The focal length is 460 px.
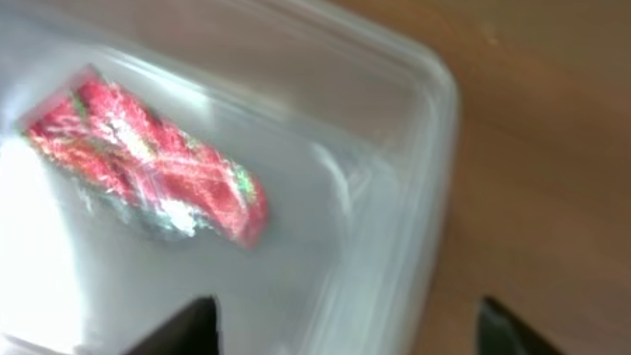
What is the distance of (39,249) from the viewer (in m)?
0.245

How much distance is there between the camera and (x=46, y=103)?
273 mm

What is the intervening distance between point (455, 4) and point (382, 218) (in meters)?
0.197

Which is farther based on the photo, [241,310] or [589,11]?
[589,11]

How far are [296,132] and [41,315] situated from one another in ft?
0.539

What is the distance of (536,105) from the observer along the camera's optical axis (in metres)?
0.356

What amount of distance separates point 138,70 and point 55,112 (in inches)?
2.17

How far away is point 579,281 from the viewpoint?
29.9cm

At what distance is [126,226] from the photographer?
25.7cm

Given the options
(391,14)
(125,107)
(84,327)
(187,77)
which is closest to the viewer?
(84,327)

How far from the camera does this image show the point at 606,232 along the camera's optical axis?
32.0cm

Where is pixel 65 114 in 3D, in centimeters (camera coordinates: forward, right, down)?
(26.7, -14.1, -3.6)

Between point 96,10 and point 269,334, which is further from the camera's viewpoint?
point 96,10

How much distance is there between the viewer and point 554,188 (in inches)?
12.87

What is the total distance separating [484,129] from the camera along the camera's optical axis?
1.103ft

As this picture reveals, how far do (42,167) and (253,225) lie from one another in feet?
0.391

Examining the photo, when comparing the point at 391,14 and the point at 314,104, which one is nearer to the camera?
the point at 314,104

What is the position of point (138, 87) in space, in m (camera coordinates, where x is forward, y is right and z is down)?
(0.291, -0.110, -0.056)

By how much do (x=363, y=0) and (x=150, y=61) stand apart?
17.5 centimetres

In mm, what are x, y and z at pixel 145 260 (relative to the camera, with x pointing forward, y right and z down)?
(253, -91, 44)

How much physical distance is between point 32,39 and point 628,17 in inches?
16.11

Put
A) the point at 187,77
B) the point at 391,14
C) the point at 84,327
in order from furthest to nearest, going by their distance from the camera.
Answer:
the point at 391,14
the point at 187,77
the point at 84,327

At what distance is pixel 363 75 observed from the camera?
0.736 feet
